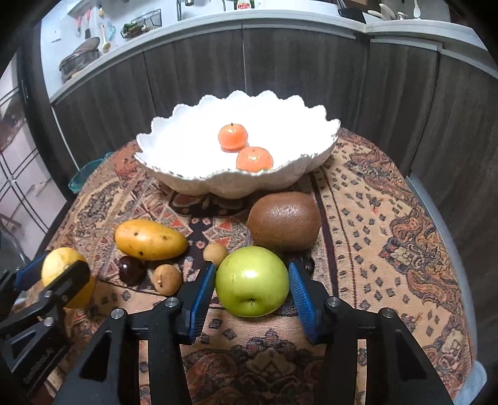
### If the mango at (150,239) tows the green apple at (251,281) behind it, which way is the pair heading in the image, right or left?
left

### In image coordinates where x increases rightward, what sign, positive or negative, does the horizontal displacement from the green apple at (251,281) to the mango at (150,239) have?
negative

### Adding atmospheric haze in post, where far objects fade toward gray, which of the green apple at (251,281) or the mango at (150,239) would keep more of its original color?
the green apple

